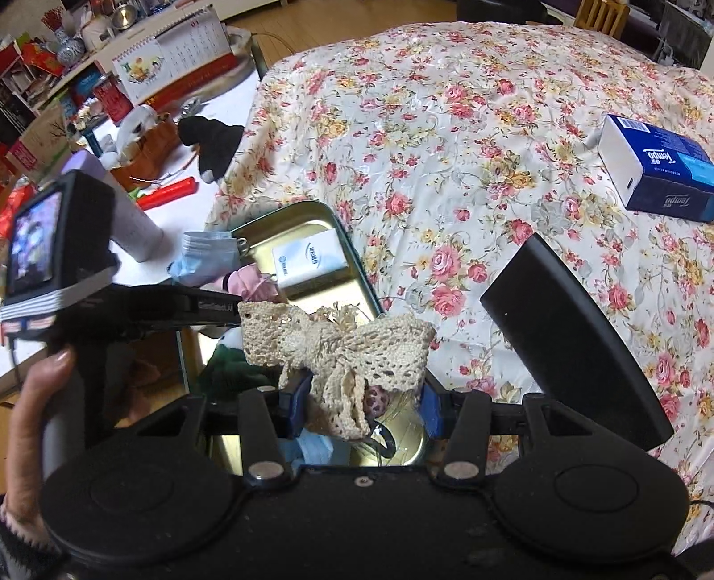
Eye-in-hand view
Which is closest to the camera between the tin at <352, 250> and the cream crochet bow at <339, 343>?
=> The cream crochet bow
how far is the black case at <575, 343> from the tin at <352, 250> in real life
=> 218 mm
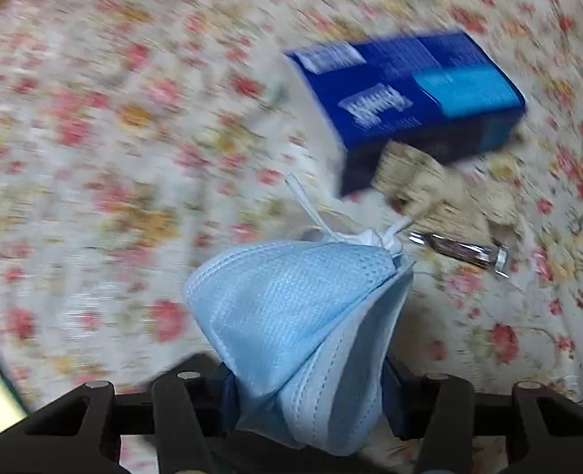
Which is closest to the camera between the folded blue face mask at <298, 336> and the dark blue tissue box at <406, 96>?
=> The folded blue face mask
how far is pixel <239, 92> from the floral bedspread at <86, 161> in real life
=> 127 mm
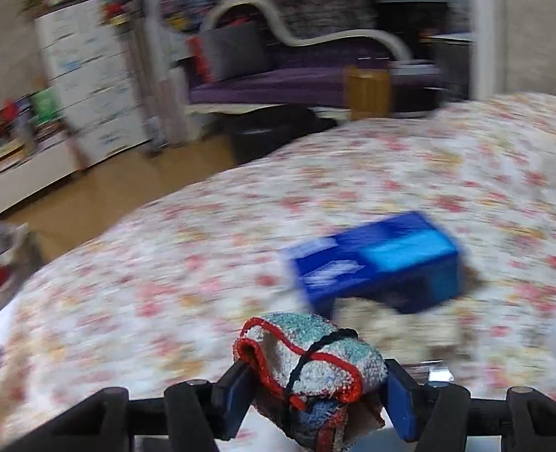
Which is closest to the camera between pixel <21, 177> and the floral bedspread at <206, 263>?
=> The floral bedspread at <206, 263>
how far is pixel <168, 98> from the floral bedspread at <206, 263> in real life
=> 2174 mm
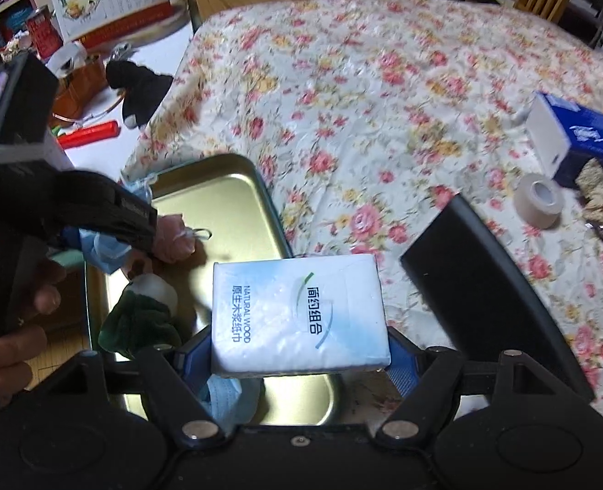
Which is closest to the camera between the white tissue pack at <297, 313> and the green-and-white soft toy at <142, 318>?
=> The white tissue pack
how far is pixel <284, 84> from the white tissue pack at <297, 313> in real life
=> 317 mm
